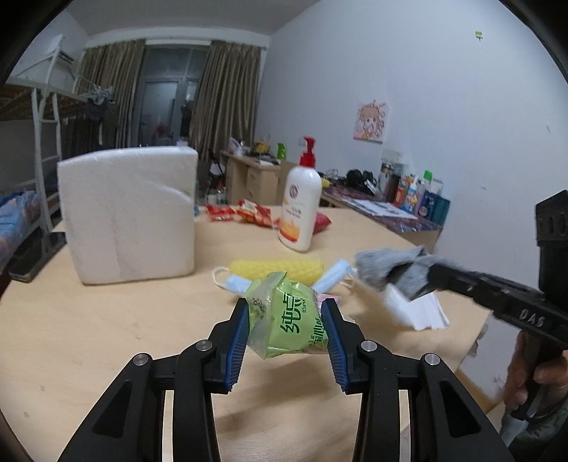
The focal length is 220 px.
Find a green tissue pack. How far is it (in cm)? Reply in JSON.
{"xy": [284, 320], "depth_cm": 10.1}
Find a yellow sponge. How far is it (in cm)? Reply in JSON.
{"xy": [306, 272], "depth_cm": 23.1}
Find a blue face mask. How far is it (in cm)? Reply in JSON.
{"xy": [235, 284], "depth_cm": 22.4}
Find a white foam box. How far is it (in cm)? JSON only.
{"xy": [127, 203], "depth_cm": 18.9}
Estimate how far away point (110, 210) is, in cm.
18.1
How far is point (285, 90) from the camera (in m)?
2.29
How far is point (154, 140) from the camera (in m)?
2.79
